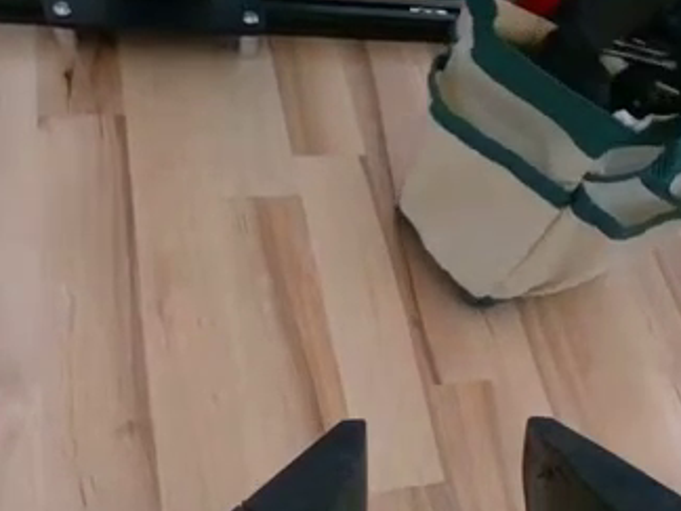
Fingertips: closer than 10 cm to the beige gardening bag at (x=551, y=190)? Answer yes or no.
no
